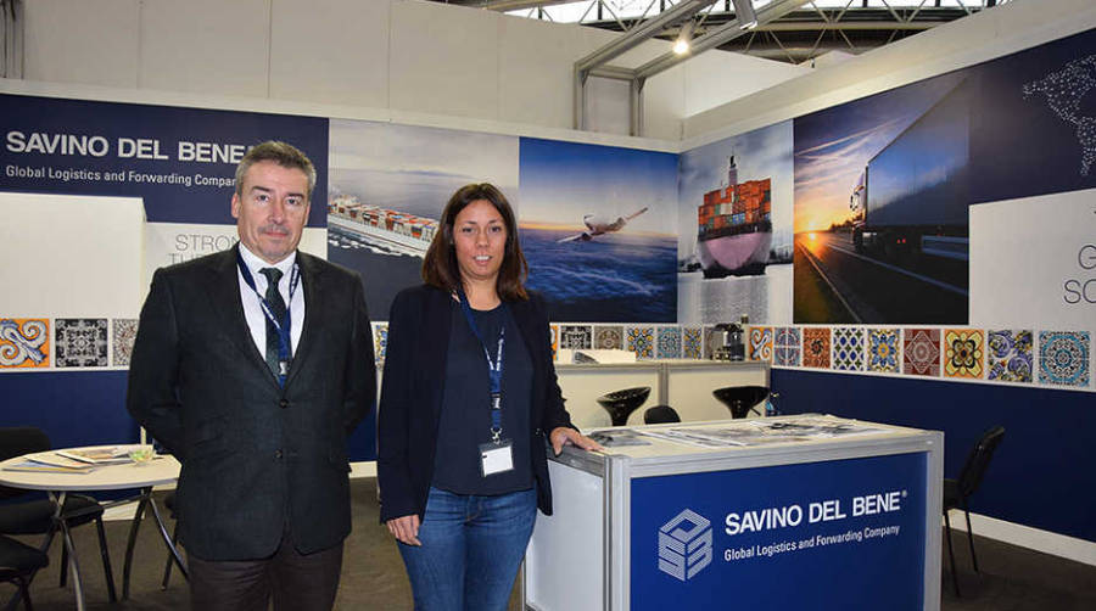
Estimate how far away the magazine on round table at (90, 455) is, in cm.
349.3
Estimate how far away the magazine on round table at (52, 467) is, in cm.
320.1
